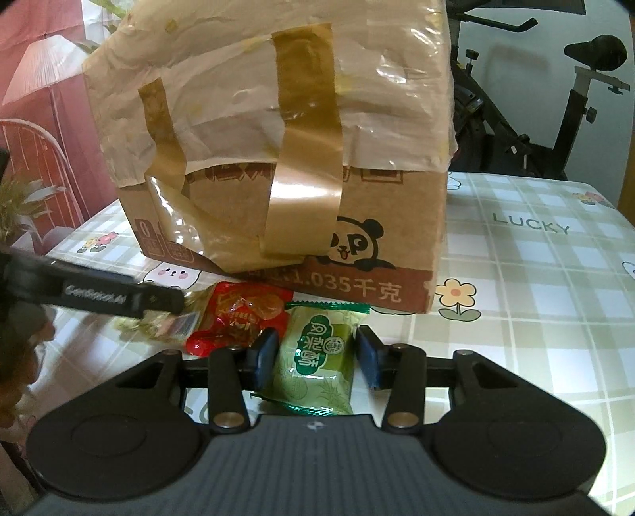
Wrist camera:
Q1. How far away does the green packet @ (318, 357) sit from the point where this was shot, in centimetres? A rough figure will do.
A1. Approx. 12 centimetres

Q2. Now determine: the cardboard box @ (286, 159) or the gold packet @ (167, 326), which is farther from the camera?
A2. The gold packet

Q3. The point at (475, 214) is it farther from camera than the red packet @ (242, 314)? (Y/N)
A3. Y

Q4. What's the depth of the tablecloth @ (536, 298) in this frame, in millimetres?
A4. Approx. 164 millimetres

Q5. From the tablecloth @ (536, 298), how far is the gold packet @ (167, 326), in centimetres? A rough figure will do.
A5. Approx. 27 centimetres

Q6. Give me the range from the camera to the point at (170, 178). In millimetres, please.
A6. Approx. 173 millimetres

